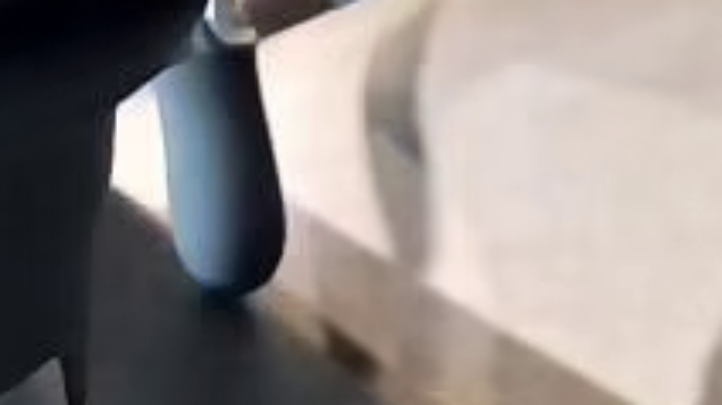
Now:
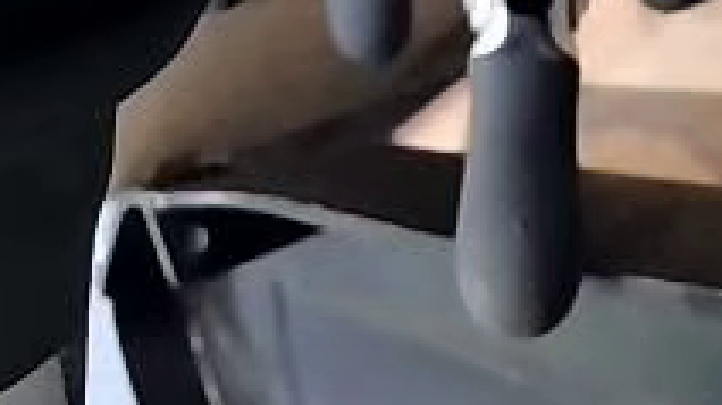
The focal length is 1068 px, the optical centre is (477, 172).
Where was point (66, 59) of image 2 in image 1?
on the gripper
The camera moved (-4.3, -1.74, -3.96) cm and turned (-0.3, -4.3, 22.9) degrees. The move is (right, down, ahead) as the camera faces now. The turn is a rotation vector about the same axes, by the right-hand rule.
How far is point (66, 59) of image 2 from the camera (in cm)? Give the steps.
Same point in image 1: it moves with the camera, so can't triangulate
Depth by eye ~ 5.8 cm
